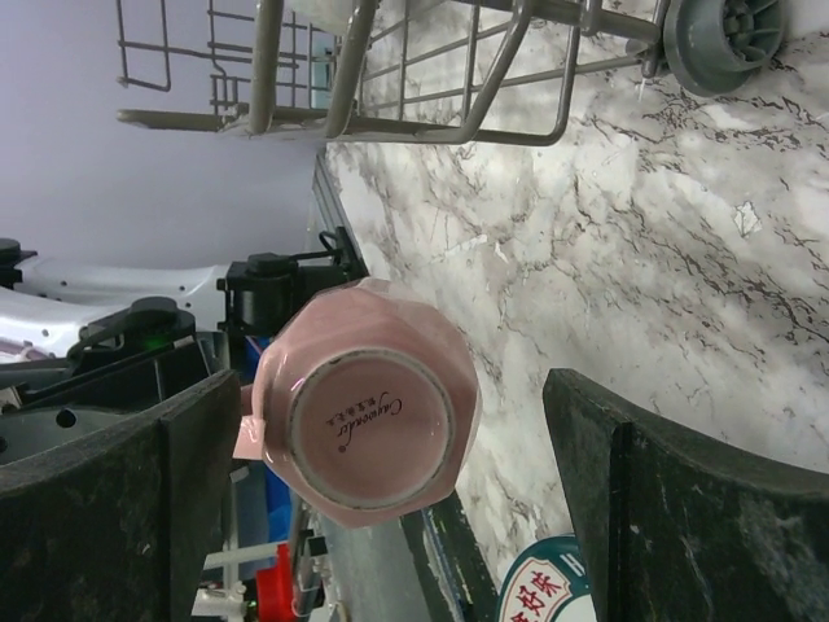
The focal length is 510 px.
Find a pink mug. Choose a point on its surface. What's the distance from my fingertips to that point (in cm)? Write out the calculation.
Where the fingertips would meet: at (393, 376), depth ≈ 14.9 cm
Pink mug: at (364, 395), depth ≈ 13.9 cm
Ahead = object depth − fingertip depth = 13.9 − 14.9 = -1.0 cm
Right of the fingertips ≈ -0.7 cm
Down from the fingertips ≈ 0.4 cm
Total distance = √(ahead² + right² + down²) = √((-1.0)² + (-0.7)² + 0.4²) = 1.3 cm
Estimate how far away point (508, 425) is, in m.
0.313
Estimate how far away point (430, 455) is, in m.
0.142
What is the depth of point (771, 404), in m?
0.164
